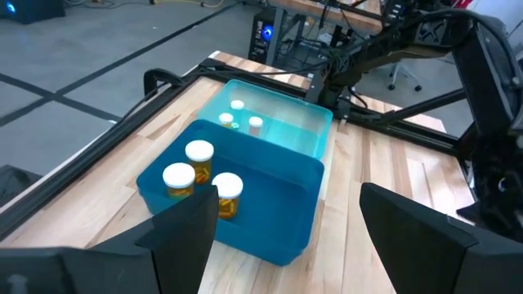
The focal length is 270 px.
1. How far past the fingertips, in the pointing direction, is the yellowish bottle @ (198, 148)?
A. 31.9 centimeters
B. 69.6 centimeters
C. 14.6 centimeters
A
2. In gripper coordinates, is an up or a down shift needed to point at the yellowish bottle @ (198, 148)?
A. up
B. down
B
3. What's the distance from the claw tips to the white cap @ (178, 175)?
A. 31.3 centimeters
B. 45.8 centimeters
A
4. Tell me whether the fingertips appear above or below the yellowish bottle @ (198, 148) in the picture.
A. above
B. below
B
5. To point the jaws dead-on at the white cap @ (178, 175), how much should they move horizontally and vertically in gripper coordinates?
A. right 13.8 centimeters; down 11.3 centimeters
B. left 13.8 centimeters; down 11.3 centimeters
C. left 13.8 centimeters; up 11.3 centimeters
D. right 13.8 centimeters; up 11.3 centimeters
B
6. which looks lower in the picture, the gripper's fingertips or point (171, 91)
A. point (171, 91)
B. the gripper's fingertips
B
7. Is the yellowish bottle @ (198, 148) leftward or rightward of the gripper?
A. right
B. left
B
